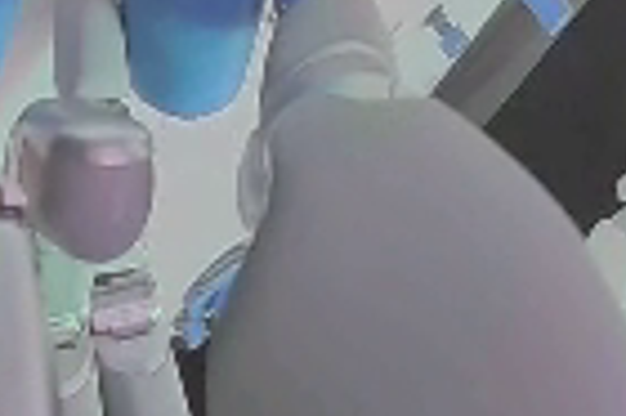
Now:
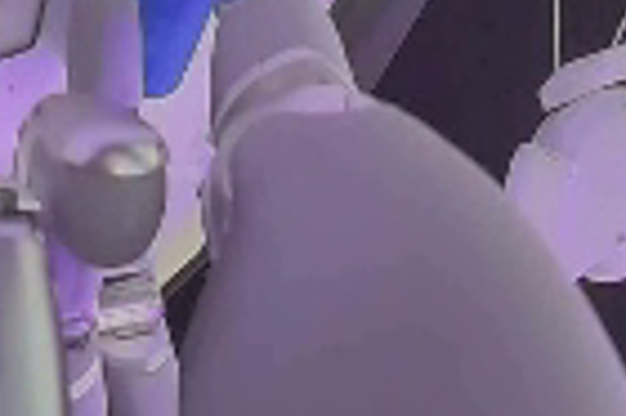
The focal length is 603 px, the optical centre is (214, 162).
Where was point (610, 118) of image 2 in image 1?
out of view
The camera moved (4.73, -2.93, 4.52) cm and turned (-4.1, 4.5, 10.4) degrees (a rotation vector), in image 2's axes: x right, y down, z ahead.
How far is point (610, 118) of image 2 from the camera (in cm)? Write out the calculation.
In image 1: out of view, so can't triangulate
Depth ≈ 28.6 cm
